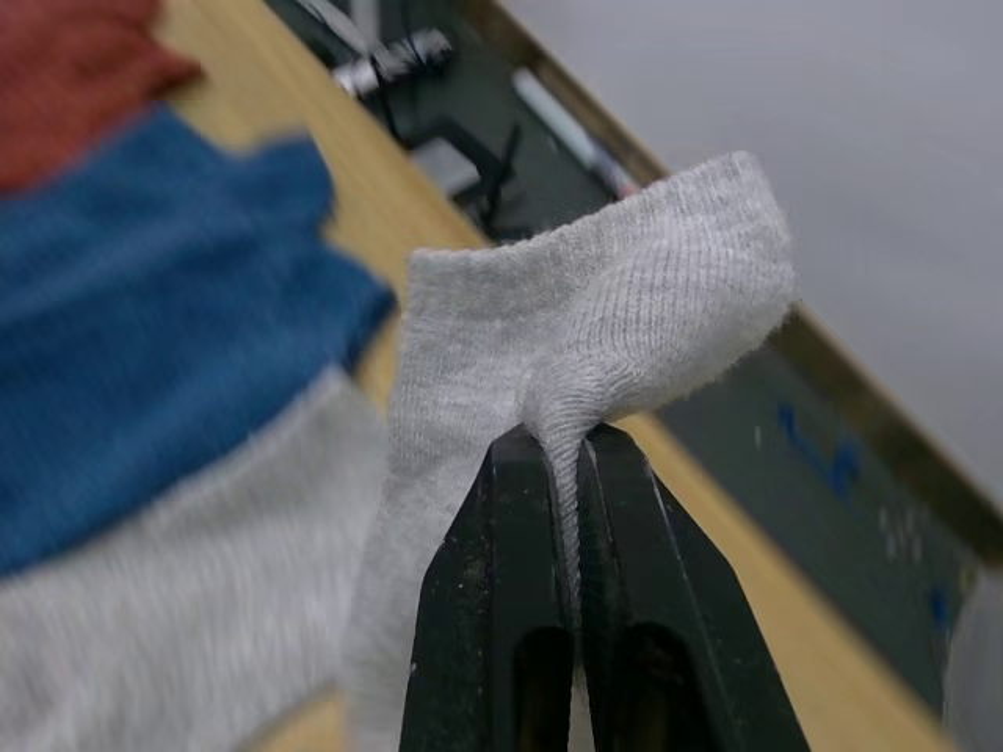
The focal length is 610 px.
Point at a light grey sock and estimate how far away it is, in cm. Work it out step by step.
Pixel: (168, 638)
Opposite edges: (145, 515), (277, 717)
Size in pixels = √((277 - 145)² + (717 - 515)²) = 241 px
Real size ≈ 7.6 cm
Depth = focal length × real size / size in pixels = 610 × 7.6 / 241 = 19.2 cm
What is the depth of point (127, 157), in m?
0.27
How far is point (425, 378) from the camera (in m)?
0.13
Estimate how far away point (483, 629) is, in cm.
6.0
